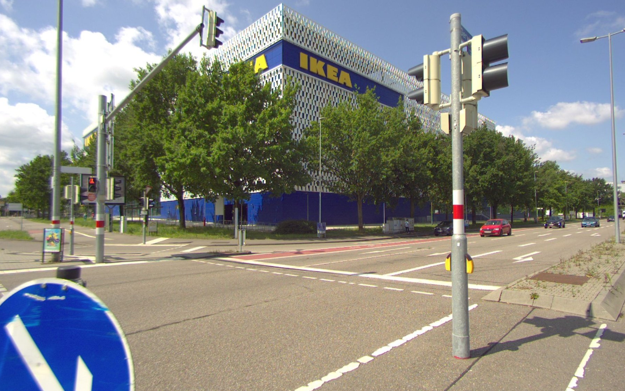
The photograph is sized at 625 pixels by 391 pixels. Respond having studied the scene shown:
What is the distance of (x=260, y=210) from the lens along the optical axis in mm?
48834

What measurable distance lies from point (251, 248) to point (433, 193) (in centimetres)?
3875

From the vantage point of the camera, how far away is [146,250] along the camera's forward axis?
15874 mm

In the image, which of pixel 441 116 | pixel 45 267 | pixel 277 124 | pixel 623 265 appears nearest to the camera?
pixel 441 116

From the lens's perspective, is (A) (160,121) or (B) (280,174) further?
(A) (160,121)

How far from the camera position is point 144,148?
32.6m

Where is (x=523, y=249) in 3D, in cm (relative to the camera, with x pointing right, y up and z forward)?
(901, -223, 1447)

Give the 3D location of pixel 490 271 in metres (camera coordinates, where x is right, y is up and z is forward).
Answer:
(4.61, -1.88, 8.74)

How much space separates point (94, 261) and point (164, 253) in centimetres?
270

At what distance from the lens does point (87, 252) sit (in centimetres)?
1515

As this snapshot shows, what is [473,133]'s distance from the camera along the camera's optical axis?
5272 cm

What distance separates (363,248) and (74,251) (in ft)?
43.8

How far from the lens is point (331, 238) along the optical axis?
87.1ft

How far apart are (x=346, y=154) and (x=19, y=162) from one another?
7935 centimetres

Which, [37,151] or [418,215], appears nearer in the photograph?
[418,215]

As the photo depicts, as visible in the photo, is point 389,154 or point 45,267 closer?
point 45,267

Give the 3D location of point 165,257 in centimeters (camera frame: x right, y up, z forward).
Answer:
(-563, -230, 1322)

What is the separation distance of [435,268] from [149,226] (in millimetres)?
25491

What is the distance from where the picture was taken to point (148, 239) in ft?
78.3

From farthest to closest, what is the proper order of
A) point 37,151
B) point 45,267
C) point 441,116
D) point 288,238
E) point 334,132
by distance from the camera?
point 37,151 > point 334,132 > point 288,238 > point 45,267 > point 441,116

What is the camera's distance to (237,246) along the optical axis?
16858mm

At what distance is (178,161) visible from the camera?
26.6 m

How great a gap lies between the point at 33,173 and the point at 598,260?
9315 centimetres
